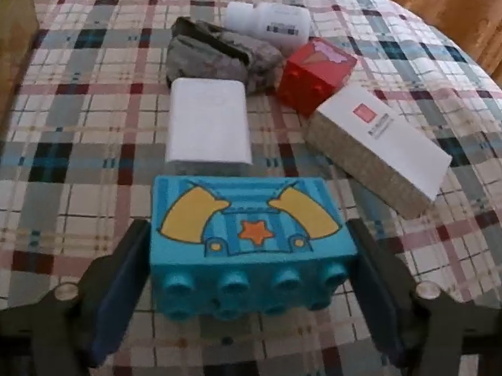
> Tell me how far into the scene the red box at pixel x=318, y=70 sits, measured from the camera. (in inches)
7.1 in
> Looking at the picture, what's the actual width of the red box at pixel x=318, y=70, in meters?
0.032 m
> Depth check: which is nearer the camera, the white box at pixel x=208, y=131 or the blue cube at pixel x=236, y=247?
The blue cube
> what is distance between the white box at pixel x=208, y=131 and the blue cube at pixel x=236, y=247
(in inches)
2.7 in
